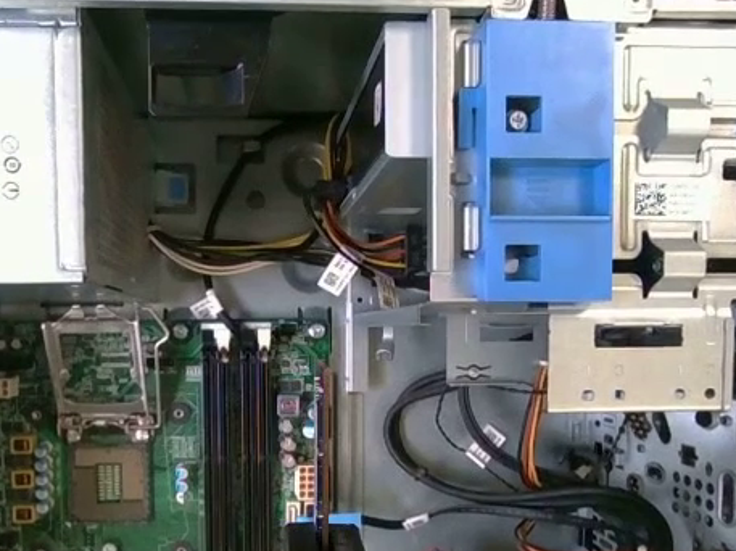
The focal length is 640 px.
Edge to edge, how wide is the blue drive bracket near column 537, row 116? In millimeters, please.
~45 millimetres
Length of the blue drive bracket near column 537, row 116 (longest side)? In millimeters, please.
~81 millimetres
